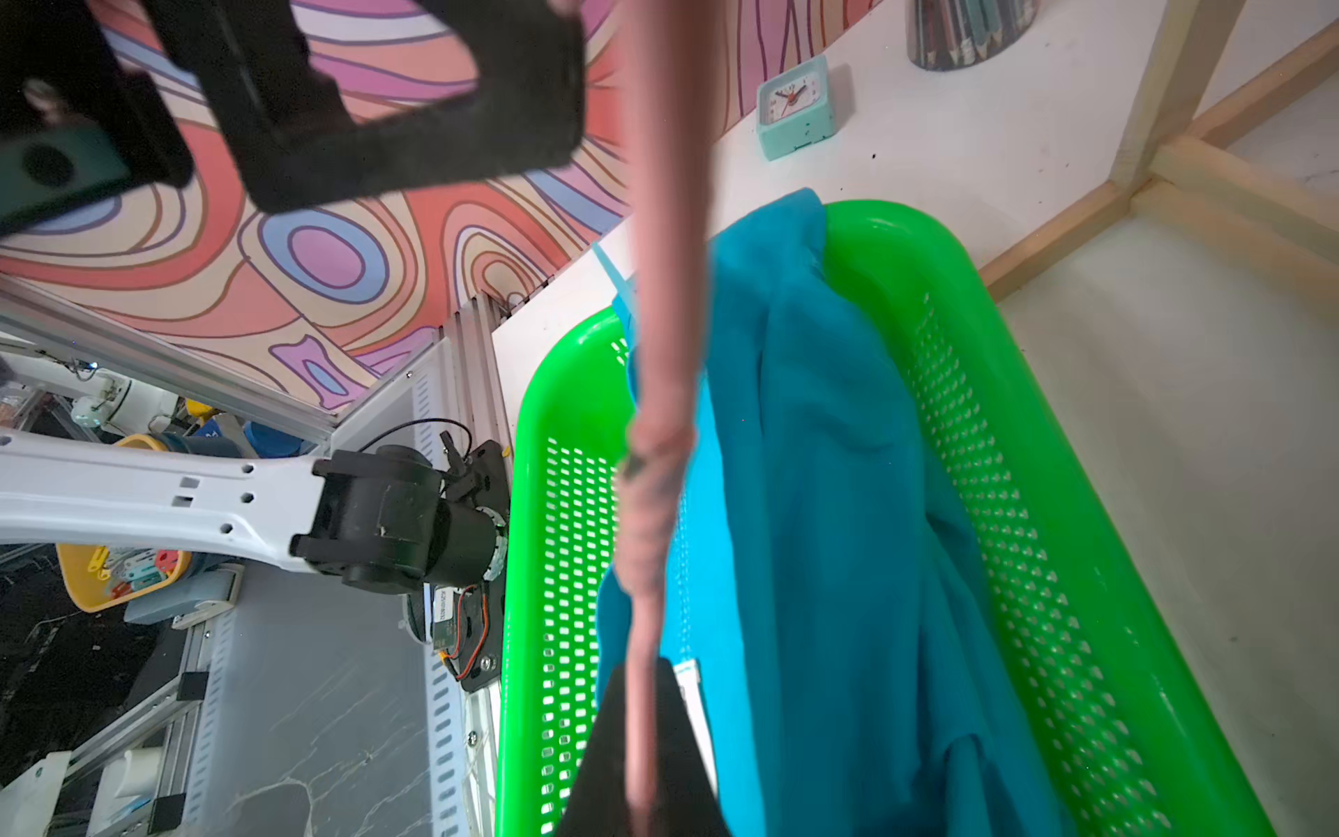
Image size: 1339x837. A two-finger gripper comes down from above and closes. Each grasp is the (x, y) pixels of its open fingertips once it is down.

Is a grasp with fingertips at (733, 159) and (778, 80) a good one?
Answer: No

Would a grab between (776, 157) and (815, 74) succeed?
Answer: Yes

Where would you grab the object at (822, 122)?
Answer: [[752, 133], [845, 95]]

